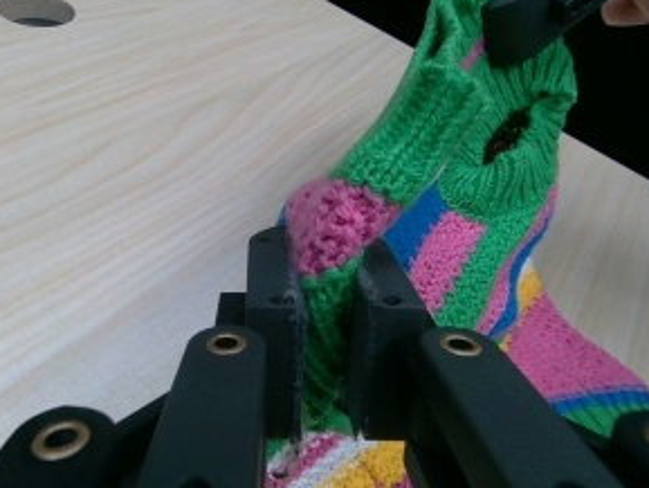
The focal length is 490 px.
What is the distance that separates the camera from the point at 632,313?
284 mm

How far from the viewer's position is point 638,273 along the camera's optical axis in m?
0.312

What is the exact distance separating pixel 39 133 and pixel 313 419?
0.220 meters

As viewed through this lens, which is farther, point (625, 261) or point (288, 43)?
point (288, 43)

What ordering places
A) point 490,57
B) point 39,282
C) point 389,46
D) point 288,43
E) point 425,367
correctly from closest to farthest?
1. point 425,367
2. point 490,57
3. point 39,282
4. point 288,43
5. point 389,46

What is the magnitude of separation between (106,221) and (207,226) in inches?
1.83

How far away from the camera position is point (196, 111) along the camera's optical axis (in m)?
0.288

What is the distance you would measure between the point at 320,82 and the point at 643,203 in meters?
0.246

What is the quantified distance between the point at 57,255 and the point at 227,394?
0.167 meters

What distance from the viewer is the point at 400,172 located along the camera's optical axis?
0.100 m

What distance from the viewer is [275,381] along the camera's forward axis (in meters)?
0.080

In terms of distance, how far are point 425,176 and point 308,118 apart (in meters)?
0.228

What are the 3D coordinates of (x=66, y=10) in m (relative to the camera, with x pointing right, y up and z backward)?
(-0.181, 0.164, -0.320)

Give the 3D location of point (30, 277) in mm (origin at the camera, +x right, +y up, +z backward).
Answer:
(-118, -14, -183)

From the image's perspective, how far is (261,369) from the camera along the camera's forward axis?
67mm

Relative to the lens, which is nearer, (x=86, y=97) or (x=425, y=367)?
(x=425, y=367)

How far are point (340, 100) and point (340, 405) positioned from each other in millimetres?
281

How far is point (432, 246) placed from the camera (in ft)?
0.453

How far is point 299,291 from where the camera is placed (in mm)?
89

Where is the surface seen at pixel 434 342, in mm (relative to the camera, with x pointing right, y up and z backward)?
(16, -15, -74)

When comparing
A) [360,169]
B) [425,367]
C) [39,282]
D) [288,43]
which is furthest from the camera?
[288,43]

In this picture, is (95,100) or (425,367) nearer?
(425,367)

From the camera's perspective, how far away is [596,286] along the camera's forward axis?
0.291 metres
